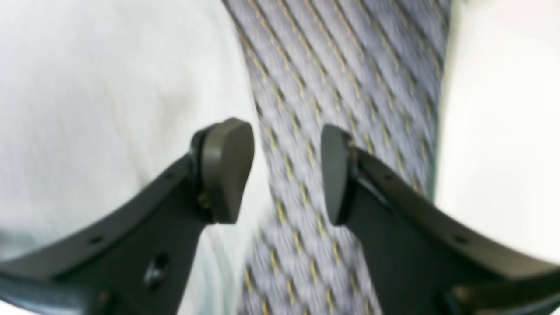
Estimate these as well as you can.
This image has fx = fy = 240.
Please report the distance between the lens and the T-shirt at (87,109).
19.6 centimetres
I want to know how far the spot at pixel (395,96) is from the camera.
25.0 centimetres
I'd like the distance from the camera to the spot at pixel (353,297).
22.6 centimetres
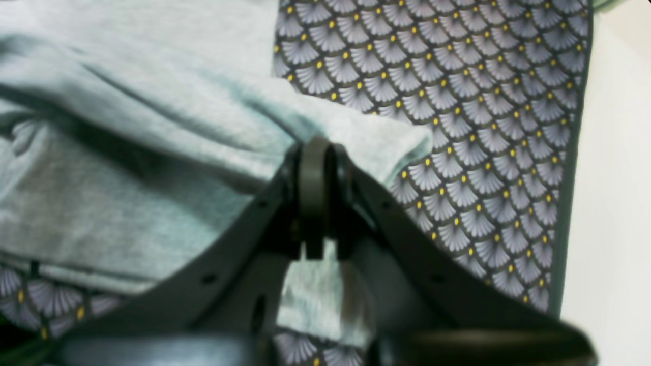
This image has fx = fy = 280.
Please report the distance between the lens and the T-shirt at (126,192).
17.2 centimetres
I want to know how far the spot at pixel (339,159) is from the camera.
10.3 centimetres
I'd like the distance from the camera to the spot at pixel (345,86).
23.6 centimetres
